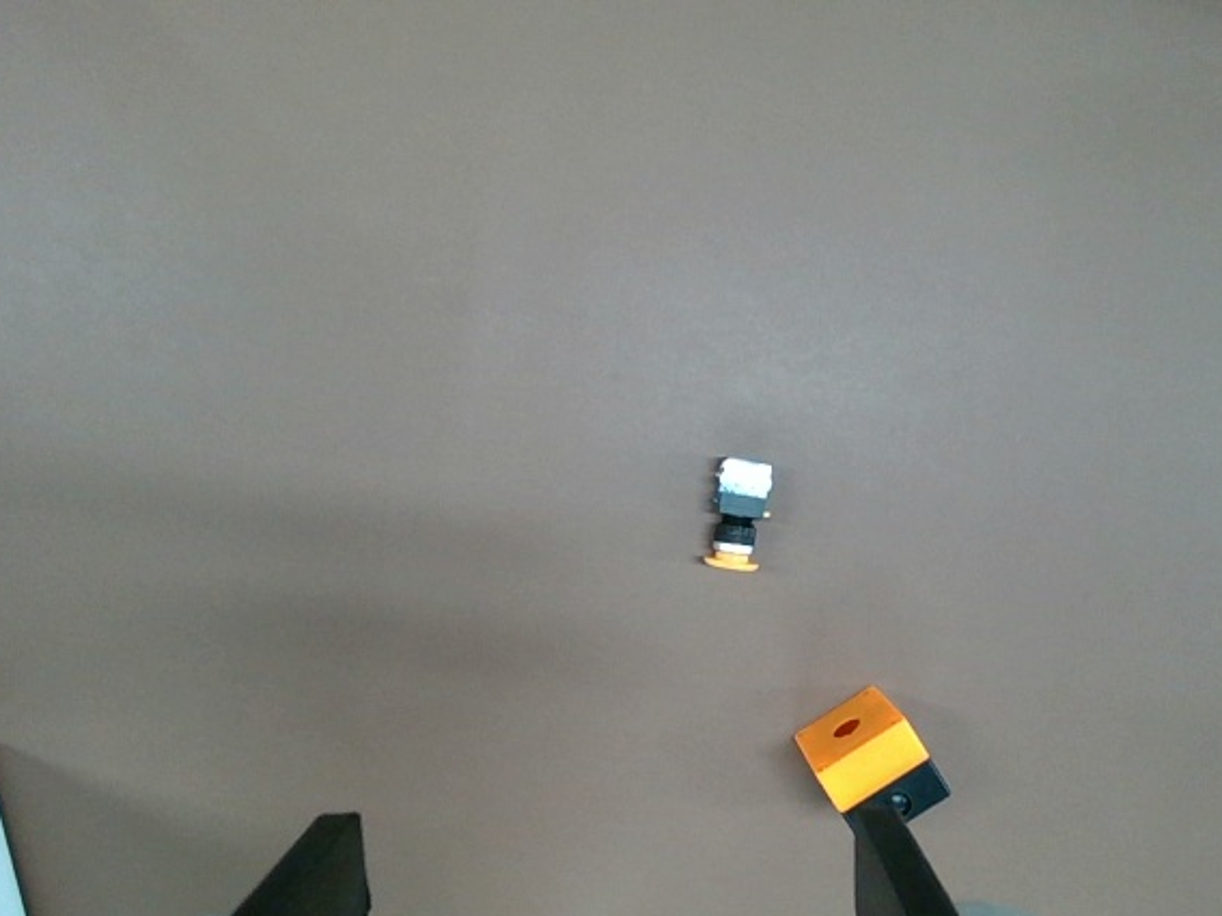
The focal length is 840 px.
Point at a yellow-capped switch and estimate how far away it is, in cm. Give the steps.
Pixel: (863, 748)
Endpoints: (836, 706), (902, 813)
Size in the image = √((902 - 836)² + (813 - 706)²) = 126 px
Physical size ≈ 8.7 cm
Depth = focal length · physical size / size in the image = 840 · 8.7 / 126 = 58.0 cm
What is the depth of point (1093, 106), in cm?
58.5
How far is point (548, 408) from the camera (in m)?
0.59
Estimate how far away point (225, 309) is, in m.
0.57
